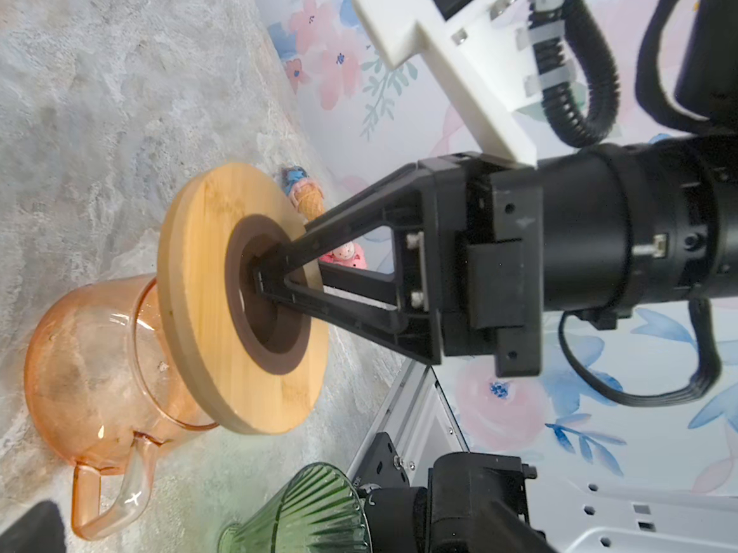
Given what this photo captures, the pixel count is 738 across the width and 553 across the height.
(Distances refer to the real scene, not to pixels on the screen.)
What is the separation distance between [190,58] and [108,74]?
0.112 m

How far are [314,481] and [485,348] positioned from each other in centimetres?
16.4

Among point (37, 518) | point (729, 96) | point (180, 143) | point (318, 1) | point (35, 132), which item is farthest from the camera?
point (318, 1)

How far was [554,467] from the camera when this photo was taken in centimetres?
68.8

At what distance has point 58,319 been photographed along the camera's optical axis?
8.11 inches

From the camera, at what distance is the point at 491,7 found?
161 millimetres

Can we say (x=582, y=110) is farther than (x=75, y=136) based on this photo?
No

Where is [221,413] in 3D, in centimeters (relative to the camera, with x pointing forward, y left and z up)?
(13.2, 4.8, -4.2)

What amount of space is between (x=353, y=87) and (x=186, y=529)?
542 millimetres

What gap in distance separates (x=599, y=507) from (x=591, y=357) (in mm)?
313

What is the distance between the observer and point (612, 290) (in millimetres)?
178

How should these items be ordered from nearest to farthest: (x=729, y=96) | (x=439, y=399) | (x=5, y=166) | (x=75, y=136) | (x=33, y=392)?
1. (x=729, y=96)
2. (x=33, y=392)
3. (x=5, y=166)
4. (x=75, y=136)
5. (x=439, y=399)

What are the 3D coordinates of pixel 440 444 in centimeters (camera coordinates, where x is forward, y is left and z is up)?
(62.7, -9.1, -21.8)

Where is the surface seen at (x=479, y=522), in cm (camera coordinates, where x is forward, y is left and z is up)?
(9.7, -2.2, -4.9)

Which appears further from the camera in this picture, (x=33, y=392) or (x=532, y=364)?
(x=33, y=392)

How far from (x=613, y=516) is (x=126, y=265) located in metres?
0.368

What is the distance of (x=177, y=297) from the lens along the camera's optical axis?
119 millimetres

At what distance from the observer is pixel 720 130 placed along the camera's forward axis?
0.553ft

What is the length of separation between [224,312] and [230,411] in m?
0.030

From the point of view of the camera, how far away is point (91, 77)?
0.282 m

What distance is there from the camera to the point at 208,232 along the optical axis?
5.31 inches

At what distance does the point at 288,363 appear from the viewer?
16.7 centimetres

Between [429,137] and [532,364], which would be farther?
[429,137]
